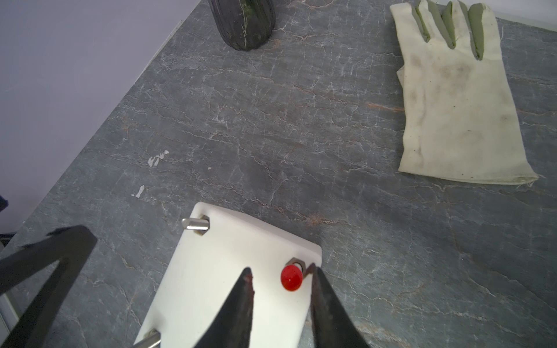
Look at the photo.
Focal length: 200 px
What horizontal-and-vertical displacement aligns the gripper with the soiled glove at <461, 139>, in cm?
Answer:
Right by 21 cm and up by 1 cm
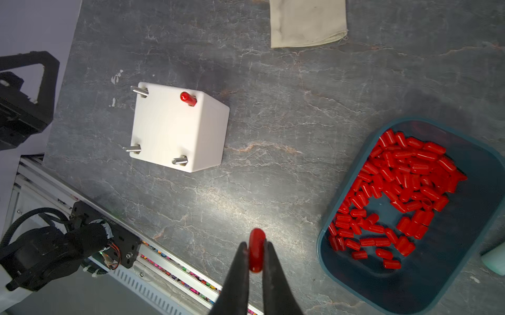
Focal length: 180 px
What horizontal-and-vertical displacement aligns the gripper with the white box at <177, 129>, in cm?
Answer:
Left by 11 cm and up by 0 cm
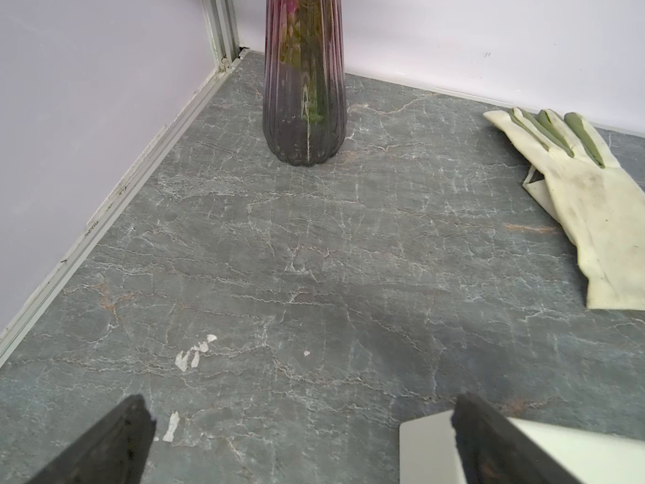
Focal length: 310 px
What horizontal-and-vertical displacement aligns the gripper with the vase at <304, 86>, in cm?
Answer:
Right by 1 cm and up by 7 cm
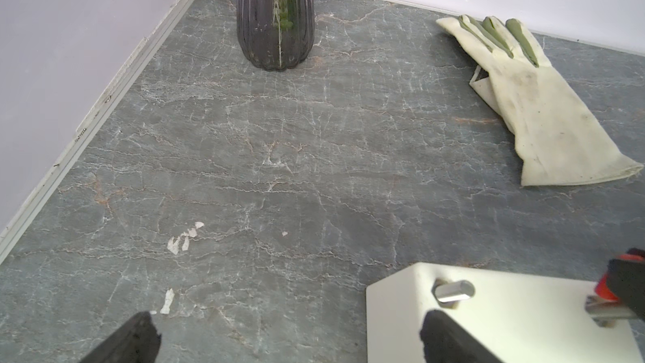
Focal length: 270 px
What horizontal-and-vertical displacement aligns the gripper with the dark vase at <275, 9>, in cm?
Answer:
Left by 1 cm and up by 10 cm
